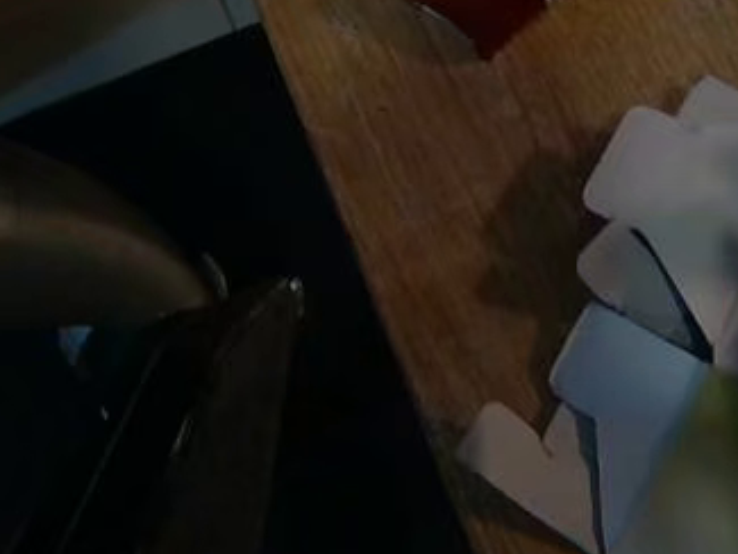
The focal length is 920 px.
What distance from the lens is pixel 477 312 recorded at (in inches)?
6.65

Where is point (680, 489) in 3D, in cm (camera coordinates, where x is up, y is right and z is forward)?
(-3.2, 4.7, 13.7)

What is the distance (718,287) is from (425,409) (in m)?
0.055

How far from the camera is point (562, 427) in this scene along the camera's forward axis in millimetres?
153

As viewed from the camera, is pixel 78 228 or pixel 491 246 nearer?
pixel 491 246

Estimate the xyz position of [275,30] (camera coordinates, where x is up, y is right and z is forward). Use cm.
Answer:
(5.2, -1.9, 19.6)

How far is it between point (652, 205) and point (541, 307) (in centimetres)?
2.8

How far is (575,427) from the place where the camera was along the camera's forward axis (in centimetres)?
15.3

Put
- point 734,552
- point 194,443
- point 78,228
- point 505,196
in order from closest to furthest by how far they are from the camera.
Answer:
point 194,443 < point 734,552 < point 505,196 < point 78,228

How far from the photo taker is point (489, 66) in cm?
18.5

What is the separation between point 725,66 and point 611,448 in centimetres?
8.4

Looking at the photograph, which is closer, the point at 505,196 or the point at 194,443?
the point at 194,443

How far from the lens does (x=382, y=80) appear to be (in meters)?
0.188

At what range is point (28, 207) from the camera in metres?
0.539

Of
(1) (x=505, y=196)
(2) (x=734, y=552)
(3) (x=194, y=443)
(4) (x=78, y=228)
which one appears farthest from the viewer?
(4) (x=78, y=228)

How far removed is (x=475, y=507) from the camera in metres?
0.159

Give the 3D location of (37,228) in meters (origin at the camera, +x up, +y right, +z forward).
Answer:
(0.029, -0.180, 0.542)

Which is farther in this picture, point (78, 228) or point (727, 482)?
point (78, 228)

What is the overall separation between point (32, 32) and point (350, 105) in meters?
0.925

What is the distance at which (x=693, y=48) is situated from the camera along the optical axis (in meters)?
0.180

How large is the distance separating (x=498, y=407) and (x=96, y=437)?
0.086 meters

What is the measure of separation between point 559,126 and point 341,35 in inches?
1.99

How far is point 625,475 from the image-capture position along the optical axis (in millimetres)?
141
